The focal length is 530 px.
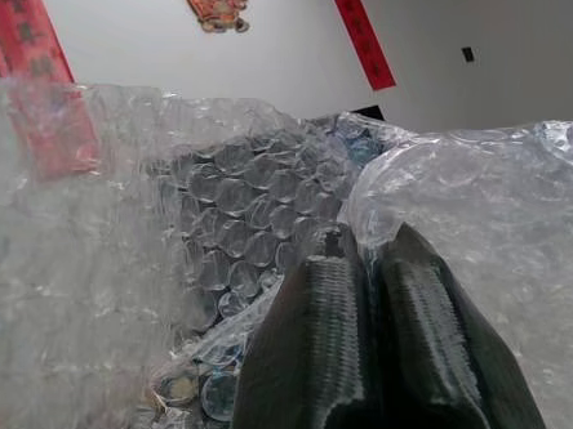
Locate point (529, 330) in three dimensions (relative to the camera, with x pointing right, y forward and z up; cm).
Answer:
(5.3, 11.1, -2.5)

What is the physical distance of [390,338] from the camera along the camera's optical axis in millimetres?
71

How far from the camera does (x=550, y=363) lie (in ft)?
0.36

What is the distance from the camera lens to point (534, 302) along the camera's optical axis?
112 millimetres

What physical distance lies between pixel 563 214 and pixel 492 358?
72 mm

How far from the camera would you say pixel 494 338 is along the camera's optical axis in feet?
0.22

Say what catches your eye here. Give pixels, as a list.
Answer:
- wrap [161,253]

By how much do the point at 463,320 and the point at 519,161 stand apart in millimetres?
70

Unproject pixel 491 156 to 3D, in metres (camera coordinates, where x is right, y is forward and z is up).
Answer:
(0.049, 0.121, 0.014)

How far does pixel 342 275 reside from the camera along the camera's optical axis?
0.233ft

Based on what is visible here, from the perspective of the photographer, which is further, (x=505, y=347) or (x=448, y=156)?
(x=448, y=156)

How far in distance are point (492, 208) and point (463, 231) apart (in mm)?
10

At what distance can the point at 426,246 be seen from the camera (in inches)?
3.18

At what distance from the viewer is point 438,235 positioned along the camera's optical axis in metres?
0.11

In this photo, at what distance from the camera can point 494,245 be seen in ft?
0.38

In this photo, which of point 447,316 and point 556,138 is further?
point 556,138

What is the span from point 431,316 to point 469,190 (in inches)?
2.30
